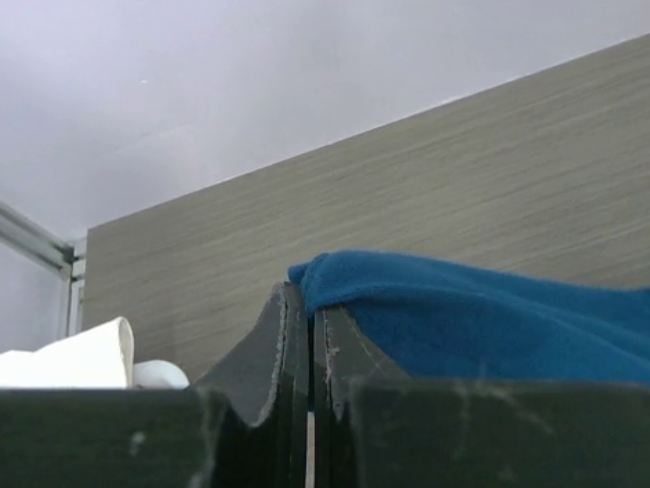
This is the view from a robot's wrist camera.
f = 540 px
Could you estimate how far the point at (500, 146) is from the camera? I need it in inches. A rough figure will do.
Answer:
22 in
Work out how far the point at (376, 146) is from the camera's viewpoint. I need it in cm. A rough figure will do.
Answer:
61 cm
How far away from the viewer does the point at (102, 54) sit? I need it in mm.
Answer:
472 mm
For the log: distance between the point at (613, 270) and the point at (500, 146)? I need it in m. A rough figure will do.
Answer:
0.17 m
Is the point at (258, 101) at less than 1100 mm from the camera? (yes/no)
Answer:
yes
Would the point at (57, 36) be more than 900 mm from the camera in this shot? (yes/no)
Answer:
no
